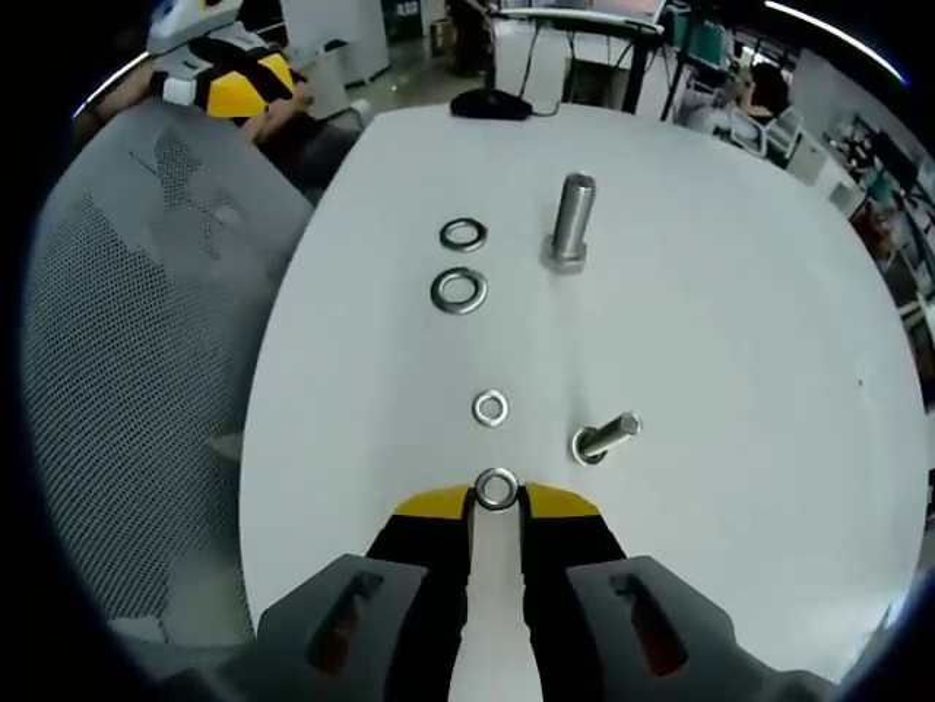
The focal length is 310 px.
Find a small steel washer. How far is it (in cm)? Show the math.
Location: (456, 274)
Opposite edges: (431, 291), (487, 291)
Size in the image = 487 - 431 = 56 px
Real size ≈ 3.6 cm
Distance = focal length · real size / size in the image = 310 · 3.6 / 56 = 19.9 cm
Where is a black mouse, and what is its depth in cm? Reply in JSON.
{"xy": [485, 103], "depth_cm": 30.6}
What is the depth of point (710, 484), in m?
0.135
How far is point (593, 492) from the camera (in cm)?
14.0
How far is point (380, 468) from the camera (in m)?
0.149
